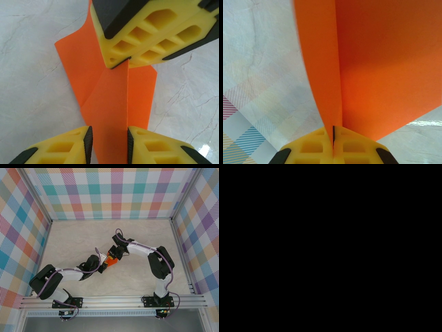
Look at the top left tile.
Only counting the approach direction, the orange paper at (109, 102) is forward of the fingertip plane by 1.4cm.
